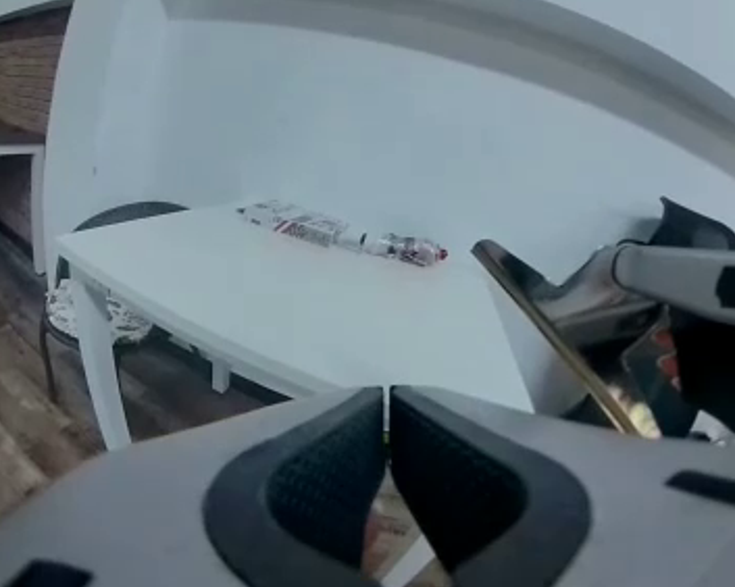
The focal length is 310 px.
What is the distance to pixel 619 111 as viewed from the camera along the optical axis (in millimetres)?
621

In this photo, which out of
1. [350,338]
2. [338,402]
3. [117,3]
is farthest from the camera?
[117,3]

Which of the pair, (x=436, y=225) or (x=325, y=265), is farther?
(x=436, y=225)

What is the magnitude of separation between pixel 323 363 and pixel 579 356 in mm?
292

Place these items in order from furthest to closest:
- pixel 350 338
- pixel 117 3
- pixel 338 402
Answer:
pixel 117 3, pixel 350 338, pixel 338 402

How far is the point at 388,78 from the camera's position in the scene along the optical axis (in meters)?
0.728

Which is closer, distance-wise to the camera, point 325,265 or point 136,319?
point 325,265

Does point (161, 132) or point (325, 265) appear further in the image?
point (161, 132)

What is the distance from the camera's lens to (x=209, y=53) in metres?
0.793

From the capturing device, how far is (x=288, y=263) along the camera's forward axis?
0.634 meters

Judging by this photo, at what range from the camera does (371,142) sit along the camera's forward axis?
80.8 cm

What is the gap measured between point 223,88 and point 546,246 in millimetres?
1125

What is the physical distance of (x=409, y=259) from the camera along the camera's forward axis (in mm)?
829

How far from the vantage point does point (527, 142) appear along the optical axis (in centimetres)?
71.7

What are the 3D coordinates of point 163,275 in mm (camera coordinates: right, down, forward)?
(-323, -17, 454)

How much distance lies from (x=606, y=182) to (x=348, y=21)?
0.877 m

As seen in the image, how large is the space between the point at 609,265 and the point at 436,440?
14.5 cm

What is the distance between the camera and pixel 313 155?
85.6 centimetres

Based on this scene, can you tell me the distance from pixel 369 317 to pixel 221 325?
23.3 centimetres

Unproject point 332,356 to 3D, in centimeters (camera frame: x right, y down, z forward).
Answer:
(-4.5, 8.2, 40.9)

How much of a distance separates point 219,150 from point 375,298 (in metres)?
0.763

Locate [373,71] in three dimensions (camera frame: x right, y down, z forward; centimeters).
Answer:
(1.4, -60.9, 72.8)

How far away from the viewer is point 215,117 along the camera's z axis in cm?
87.5
